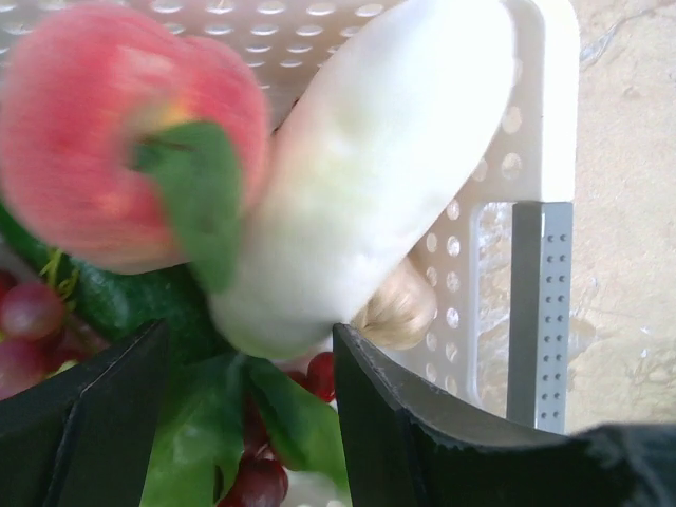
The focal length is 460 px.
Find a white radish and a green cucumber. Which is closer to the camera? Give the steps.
White radish: pixel (386, 132), depth ≈ 12.4 cm
Green cucumber: pixel (118, 300), depth ≈ 15.5 cm
Depths: 12.4 < 15.5
Closer to the camera: white radish
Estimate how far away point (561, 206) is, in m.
0.138
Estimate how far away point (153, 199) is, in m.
0.115
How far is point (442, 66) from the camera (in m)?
0.118
